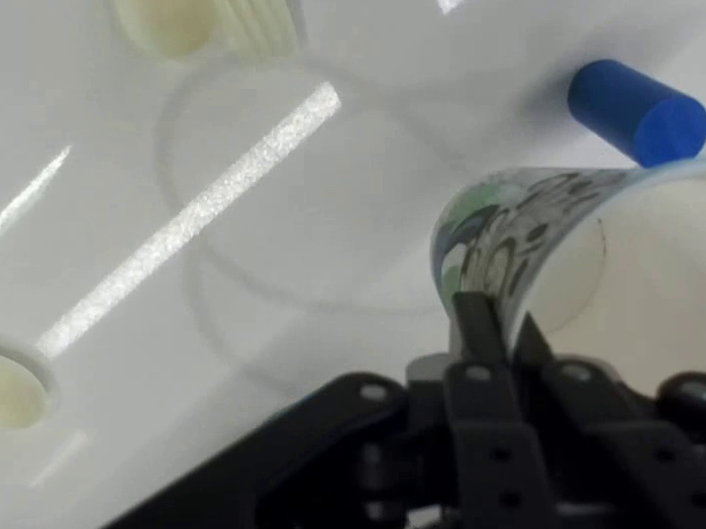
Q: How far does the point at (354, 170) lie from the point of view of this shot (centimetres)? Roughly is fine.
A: ~32cm
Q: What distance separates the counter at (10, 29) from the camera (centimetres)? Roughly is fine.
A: ~27cm
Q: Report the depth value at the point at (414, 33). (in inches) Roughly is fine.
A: ~12in
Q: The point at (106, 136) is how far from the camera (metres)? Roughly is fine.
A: ~0.30m
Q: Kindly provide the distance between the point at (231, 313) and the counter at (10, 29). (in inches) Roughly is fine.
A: ~6in
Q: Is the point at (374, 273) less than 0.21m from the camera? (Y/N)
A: N
